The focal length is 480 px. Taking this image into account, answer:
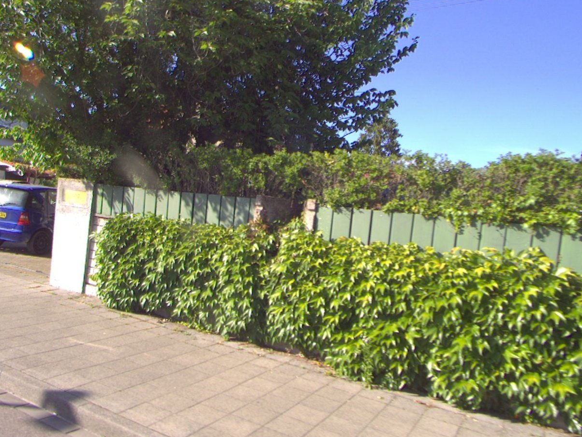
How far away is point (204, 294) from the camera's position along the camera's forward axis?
5810mm

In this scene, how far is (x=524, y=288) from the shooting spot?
14.1 feet

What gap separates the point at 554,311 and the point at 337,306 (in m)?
1.89

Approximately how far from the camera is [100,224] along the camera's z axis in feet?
23.1

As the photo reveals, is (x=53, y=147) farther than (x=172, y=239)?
Yes

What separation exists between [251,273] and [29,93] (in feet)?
13.9

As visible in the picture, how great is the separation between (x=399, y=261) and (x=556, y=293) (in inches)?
51.9

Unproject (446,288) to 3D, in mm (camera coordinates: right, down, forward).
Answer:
(1435, 629, 4560)

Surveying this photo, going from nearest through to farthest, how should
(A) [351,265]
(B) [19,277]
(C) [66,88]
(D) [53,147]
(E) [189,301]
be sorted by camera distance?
(A) [351,265] → (E) [189,301] → (C) [66,88] → (B) [19,277] → (D) [53,147]

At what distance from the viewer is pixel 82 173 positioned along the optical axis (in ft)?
22.2

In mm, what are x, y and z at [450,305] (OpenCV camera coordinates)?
(1449, 773, 4482)

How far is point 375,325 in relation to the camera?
4810mm

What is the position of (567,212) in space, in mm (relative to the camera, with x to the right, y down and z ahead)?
(2381, -44, 4374)

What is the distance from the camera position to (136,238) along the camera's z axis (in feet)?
21.3

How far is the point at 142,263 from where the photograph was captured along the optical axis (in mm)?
6339

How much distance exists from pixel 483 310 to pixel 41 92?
6.86 metres

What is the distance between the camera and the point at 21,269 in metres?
8.65

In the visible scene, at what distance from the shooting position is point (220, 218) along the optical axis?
6.04 metres

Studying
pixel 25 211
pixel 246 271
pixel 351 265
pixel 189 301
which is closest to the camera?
pixel 351 265

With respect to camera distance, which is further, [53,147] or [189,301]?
[53,147]

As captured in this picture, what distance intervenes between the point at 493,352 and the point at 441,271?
808 mm

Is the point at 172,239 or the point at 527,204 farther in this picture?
the point at 172,239

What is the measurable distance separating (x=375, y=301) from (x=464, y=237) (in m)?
1.04
